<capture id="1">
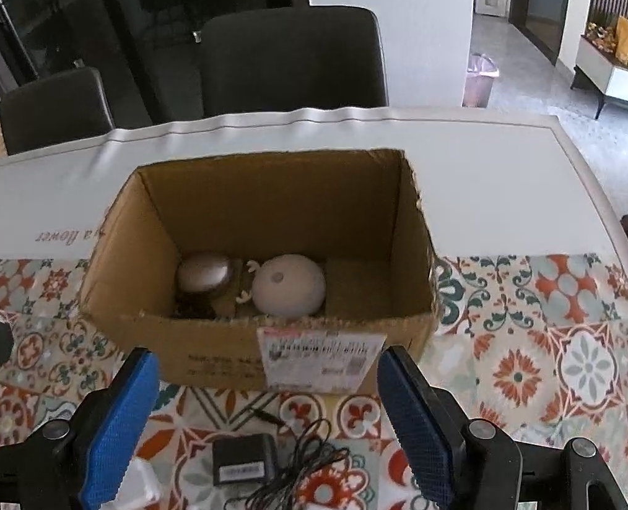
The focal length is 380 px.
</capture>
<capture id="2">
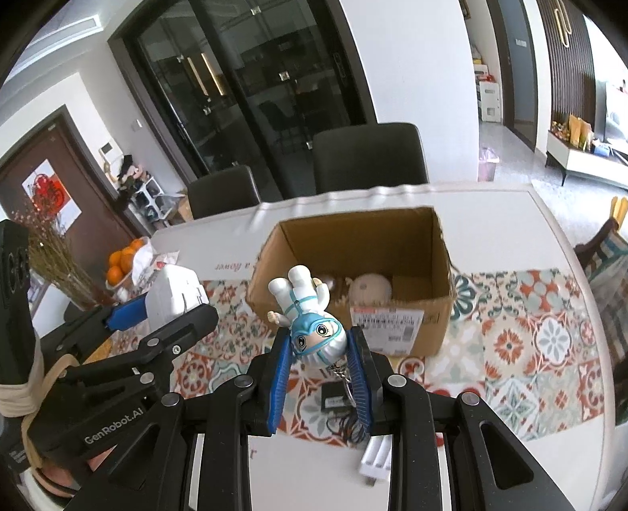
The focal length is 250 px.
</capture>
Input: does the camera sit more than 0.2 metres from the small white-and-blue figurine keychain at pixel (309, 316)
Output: no
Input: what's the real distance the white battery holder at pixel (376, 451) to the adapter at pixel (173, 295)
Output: Close to 0.298 metres.
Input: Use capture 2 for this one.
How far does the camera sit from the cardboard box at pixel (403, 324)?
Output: Roughly 0.243 metres.
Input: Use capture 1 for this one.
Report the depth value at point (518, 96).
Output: It's roughly 1.896 metres from the lens.
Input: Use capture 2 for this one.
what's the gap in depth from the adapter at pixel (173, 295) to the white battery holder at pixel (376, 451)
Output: The white battery holder at pixel (376, 451) is farther by 0.105 metres.
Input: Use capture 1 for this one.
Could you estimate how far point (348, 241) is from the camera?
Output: 0.372 metres from the camera.
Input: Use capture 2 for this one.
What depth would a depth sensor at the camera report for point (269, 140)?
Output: 1.571 metres or so.
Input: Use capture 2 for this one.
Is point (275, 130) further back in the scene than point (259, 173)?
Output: no
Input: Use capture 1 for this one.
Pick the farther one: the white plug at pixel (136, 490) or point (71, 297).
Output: Point (71, 297) is the more distant one.
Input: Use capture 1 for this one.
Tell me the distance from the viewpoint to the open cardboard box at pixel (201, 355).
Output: The camera is 0.254 metres from the open cardboard box at pixel (201, 355).
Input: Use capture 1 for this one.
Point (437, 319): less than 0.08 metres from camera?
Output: no
